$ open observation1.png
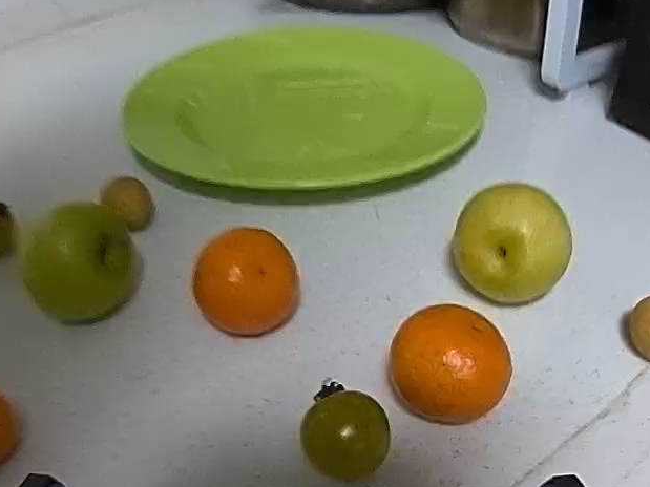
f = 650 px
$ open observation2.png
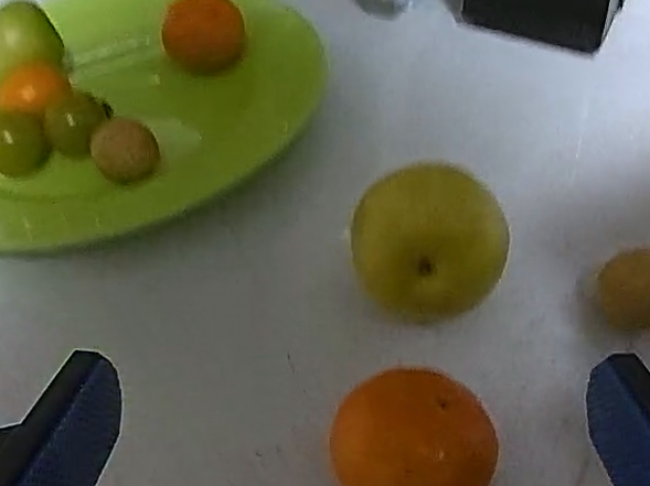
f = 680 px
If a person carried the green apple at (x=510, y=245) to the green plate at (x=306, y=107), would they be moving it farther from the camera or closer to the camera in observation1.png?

Farther

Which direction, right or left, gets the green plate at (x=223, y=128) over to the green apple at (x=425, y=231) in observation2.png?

Right

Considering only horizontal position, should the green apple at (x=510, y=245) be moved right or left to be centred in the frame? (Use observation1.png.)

Left

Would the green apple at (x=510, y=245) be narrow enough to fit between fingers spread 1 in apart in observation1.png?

No

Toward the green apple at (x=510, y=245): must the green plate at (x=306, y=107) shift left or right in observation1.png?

Right

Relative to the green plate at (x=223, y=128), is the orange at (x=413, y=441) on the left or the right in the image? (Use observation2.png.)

Right

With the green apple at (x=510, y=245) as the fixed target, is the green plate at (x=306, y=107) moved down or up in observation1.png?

Down

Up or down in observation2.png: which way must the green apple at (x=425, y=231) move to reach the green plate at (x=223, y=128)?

Up

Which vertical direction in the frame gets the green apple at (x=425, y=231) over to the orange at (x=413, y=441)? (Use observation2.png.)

Down

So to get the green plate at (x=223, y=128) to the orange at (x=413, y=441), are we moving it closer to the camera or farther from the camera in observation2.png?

Closer

